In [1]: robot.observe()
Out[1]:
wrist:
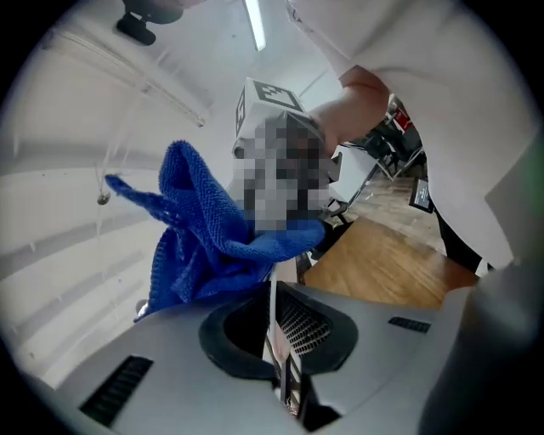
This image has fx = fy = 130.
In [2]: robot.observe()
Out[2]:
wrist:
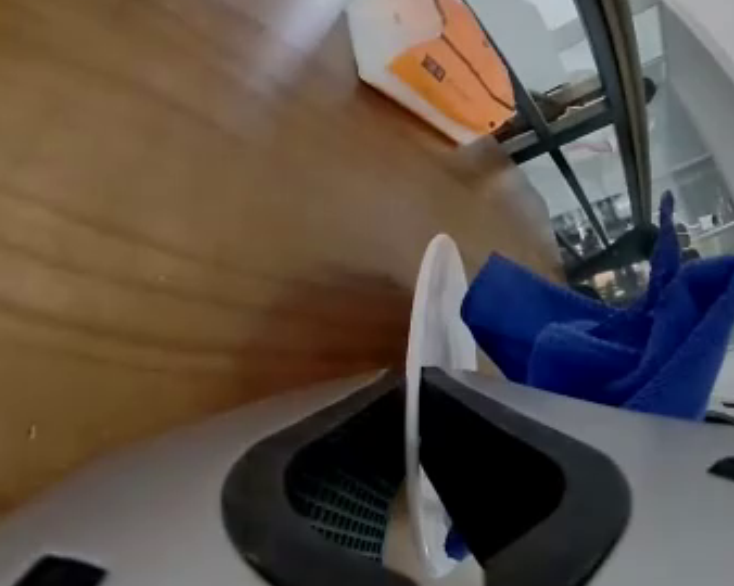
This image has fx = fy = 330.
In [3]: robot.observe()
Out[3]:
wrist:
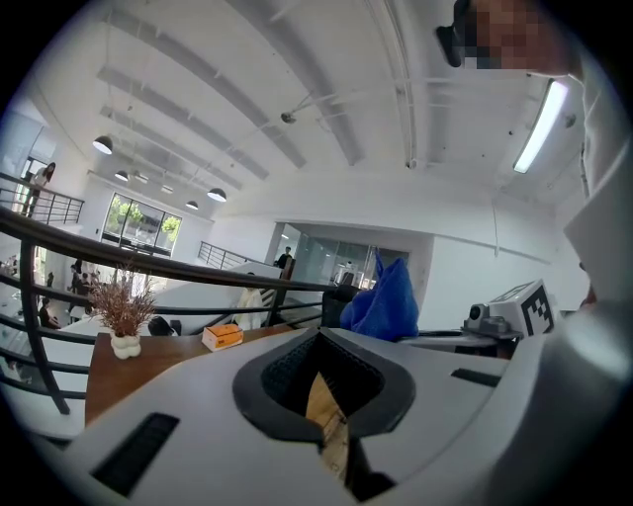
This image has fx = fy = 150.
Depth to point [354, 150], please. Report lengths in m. 2.60
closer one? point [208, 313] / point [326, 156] point [208, 313]
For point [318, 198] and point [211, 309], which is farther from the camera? point [318, 198]
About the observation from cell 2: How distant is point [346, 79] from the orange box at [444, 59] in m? 0.07
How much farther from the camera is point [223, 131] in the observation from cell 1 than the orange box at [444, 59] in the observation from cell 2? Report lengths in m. 1.98
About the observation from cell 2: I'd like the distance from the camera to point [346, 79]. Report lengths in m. 0.19
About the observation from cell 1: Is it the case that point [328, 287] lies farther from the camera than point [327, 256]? nope
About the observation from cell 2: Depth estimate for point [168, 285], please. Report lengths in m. 0.10
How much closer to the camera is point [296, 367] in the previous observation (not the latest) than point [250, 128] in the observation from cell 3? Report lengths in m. 2.42
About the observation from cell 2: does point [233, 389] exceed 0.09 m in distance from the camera yep
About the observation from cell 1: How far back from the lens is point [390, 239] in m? 0.46
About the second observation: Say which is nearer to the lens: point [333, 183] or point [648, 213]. point [333, 183]
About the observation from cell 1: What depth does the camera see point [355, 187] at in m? 2.23
